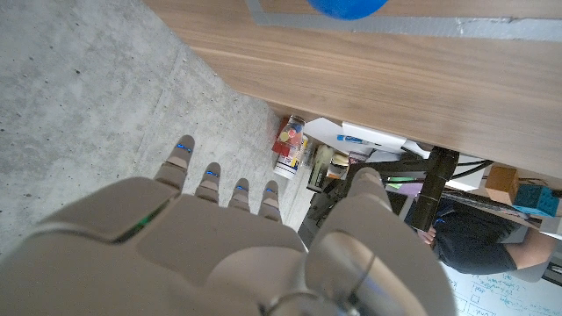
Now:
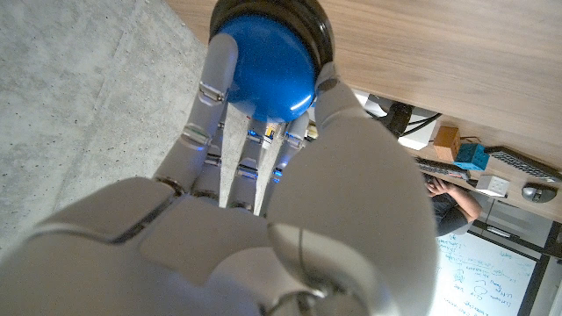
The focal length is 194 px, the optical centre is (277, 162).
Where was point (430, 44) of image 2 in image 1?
[492, 104]
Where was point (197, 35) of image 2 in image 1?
[227, 82]
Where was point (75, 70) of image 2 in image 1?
[120, 130]
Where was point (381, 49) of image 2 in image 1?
[427, 104]
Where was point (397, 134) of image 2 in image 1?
[441, 180]
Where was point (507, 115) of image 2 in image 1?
out of view
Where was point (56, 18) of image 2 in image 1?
[108, 89]
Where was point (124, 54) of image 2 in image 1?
[162, 110]
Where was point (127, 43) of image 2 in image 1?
[166, 99]
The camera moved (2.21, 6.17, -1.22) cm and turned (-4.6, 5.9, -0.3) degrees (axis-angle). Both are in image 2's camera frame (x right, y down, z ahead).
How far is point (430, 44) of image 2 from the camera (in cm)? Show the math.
In image 1: (492, 104)
Lens distortion: small, but non-square pixels can throw off triangulation
Depth ≈ 24.8 cm
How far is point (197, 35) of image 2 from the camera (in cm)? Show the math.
In image 1: (227, 82)
Lens distortion: small, but non-square pixels can throw off triangulation
Depth ≈ 48.8 cm
